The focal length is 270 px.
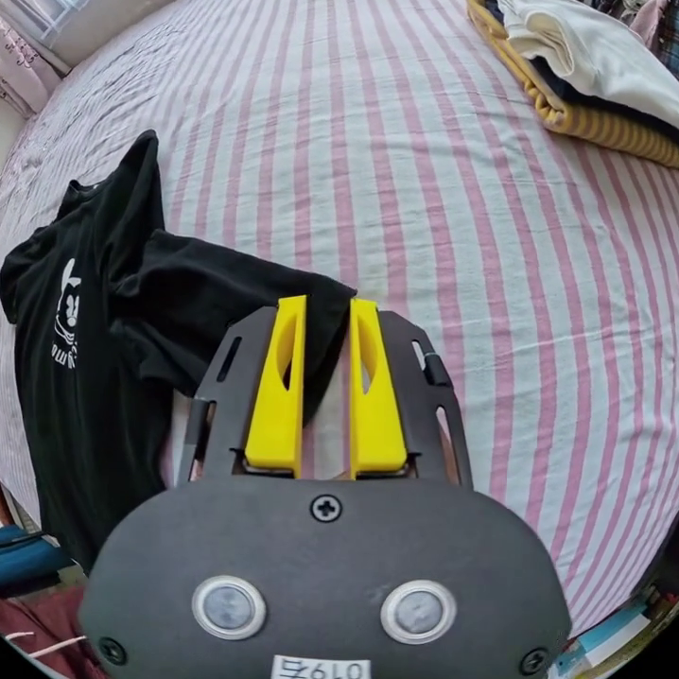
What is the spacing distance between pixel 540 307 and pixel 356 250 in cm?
17.0

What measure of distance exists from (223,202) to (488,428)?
0.335 meters

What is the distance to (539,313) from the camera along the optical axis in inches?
7.50

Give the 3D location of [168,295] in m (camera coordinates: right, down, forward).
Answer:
(-0.161, -0.037, 0.217)

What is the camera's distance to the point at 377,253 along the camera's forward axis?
216 millimetres

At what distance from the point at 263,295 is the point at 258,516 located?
18.2 cm

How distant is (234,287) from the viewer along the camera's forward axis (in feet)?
0.673

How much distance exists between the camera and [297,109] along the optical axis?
23.7cm

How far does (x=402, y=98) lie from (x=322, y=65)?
139 mm

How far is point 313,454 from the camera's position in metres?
0.219

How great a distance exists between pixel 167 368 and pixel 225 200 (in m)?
0.185

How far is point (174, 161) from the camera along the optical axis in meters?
0.263

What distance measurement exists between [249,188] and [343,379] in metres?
0.216

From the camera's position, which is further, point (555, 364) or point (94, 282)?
point (94, 282)

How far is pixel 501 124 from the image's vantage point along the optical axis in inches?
7.76

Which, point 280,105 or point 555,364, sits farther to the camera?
point 280,105

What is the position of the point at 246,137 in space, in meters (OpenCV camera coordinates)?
(-0.112, -0.239, 0.246)

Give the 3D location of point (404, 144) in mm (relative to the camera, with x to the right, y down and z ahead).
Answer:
(68, -192, 215)

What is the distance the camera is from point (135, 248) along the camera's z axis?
9.19 inches

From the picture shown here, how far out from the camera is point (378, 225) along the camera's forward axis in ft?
0.710
